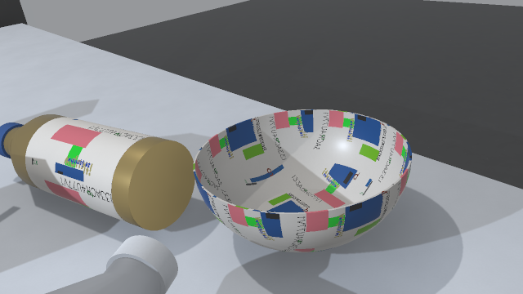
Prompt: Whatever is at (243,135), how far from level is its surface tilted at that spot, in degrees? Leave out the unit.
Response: 79

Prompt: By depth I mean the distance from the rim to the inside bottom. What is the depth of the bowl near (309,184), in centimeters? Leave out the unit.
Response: 4.7

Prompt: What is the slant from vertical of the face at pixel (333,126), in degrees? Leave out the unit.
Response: 12

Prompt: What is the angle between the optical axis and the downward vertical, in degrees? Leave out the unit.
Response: 63

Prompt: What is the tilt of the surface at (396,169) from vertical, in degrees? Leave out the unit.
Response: 24

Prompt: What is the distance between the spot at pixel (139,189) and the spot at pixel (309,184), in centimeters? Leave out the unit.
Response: 11.6

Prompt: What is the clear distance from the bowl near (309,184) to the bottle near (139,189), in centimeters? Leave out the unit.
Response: 1.6

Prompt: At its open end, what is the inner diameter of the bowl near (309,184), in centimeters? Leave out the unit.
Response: 12.4

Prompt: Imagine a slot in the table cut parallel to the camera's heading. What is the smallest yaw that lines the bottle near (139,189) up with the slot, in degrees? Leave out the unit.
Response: 54

